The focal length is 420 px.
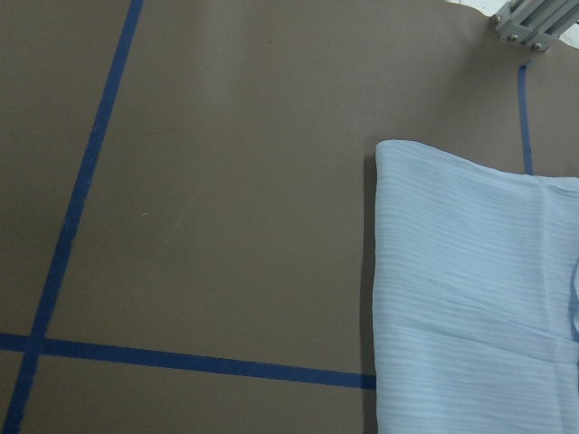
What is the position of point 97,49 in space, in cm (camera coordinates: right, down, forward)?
(-15.5, -13.7, 33.7)

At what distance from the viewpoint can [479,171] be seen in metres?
0.40

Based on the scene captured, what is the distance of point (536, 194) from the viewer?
40.8 centimetres

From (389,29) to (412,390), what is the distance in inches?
13.42

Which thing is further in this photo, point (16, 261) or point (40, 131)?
point (40, 131)

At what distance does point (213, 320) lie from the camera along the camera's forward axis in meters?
0.30

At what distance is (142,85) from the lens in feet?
1.11

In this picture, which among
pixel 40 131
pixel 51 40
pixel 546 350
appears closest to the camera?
pixel 40 131

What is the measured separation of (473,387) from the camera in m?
0.33

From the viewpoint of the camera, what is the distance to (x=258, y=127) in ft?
1.16

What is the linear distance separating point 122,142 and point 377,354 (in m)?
0.25

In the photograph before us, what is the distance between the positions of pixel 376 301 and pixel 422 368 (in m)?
0.06

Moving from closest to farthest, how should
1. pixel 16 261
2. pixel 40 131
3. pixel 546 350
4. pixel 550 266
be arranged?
pixel 16 261
pixel 40 131
pixel 546 350
pixel 550 266

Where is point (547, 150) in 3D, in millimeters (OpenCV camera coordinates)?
(266, -71, 433)

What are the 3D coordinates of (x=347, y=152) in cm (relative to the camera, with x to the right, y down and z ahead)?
(5.1, -5.9, 37.0)

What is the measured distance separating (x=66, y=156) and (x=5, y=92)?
67mm

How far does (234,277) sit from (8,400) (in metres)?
0.16

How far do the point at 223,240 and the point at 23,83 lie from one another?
0.622 feet

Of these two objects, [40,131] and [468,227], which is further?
[468,227]

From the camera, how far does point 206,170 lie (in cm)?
33.1

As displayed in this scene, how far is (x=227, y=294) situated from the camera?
12.02 inches

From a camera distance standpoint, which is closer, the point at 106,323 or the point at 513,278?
the point at 106,323

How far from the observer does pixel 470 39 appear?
45.4 centimetres
